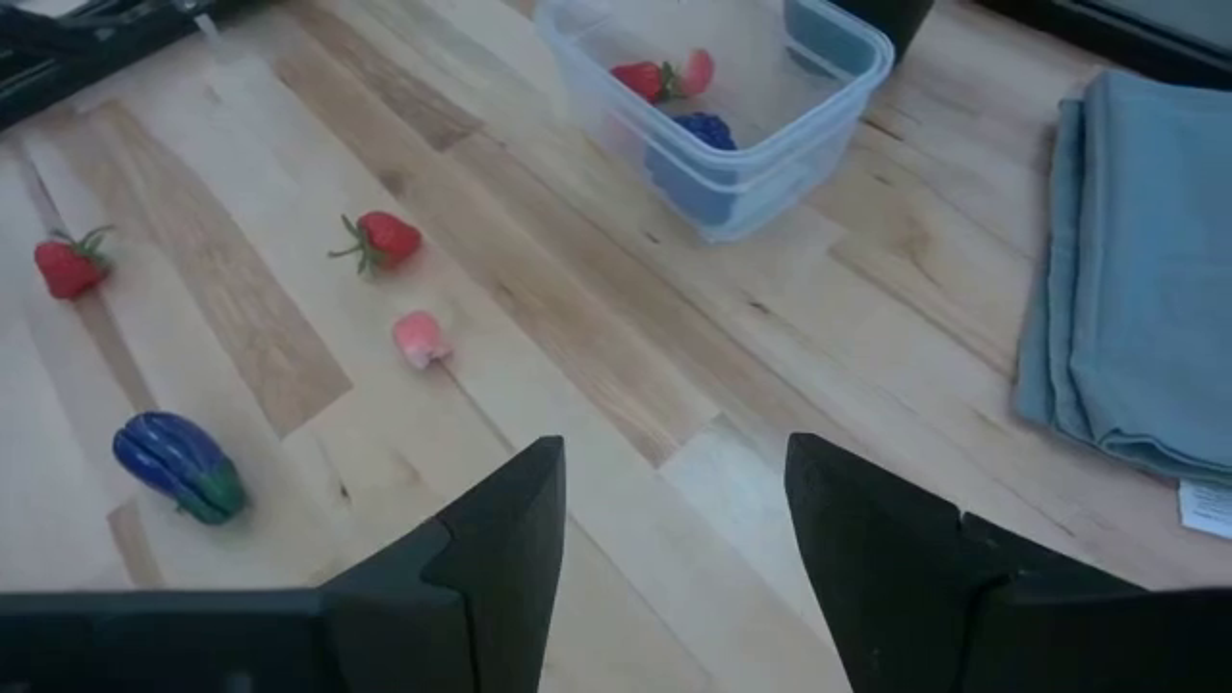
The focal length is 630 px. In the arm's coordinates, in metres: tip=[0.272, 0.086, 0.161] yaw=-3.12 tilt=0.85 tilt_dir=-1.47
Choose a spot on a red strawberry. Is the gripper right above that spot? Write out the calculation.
Red strawberry: at (70, 260)
Where the gripper would land: (679, 591)
Gap right in the picture ~ -0.356 m
Gap up in the picture ~ 0.187 m
Picture right, in the arm's axes = (cos(yaw), sin(yaw)) = (cos(-3.12), sin(-3.12)) = (-1.000, -0.022)
Picture up, in the arm's axes = (-sin(yaw), cos(yaw)) = (0.022, -1.000)
Move = gap right * picture right + gap up * picture up = -0.356 * (-1.000, -0.022) + 0.187 * (0.022, -1.000) = (0.360, -0.179) m
New position = tip + move = (0.272, 0.086) + (0.360, -0.179) = (0.632, -0.093) m
Distance to move = sqrt(0.360**2 + (-0.179)**2) = 0.402 m
Lined up (within 0.02 m)? 0.402 >= 0.02, so no
